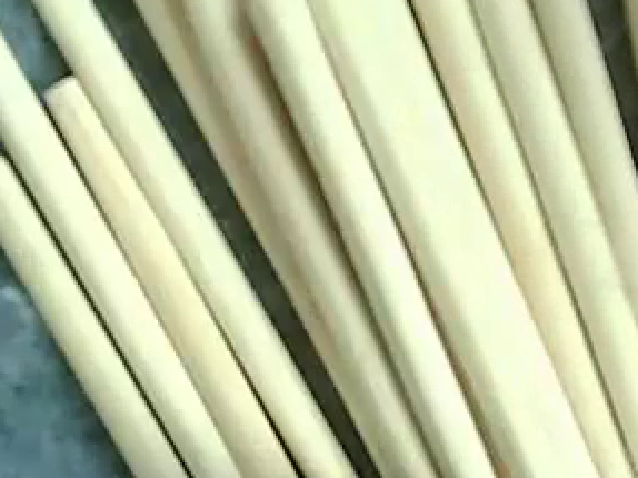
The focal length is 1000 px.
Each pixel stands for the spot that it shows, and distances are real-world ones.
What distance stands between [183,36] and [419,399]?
0.049 m

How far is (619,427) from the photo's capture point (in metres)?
0.121

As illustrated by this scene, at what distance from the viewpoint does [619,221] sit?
115 millimetres

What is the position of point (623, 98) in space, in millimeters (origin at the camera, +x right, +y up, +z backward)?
(35, 16, -120)

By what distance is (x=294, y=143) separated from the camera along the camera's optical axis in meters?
0.112

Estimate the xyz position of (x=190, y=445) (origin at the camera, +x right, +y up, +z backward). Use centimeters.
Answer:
(-1.6, -2.5, -11.9)

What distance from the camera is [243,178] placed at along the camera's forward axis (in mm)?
116

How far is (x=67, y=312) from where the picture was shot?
116mm

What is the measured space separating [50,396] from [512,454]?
5.6 centimetres

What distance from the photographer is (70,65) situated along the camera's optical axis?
113mm

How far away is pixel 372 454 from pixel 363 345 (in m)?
0.016

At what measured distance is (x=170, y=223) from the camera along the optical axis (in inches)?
4.54

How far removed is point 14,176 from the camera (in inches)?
4.54

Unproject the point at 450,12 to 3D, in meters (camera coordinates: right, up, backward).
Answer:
(0.014, 0.024, -0.110)

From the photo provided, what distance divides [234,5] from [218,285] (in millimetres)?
31

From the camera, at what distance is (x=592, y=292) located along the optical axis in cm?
11.6
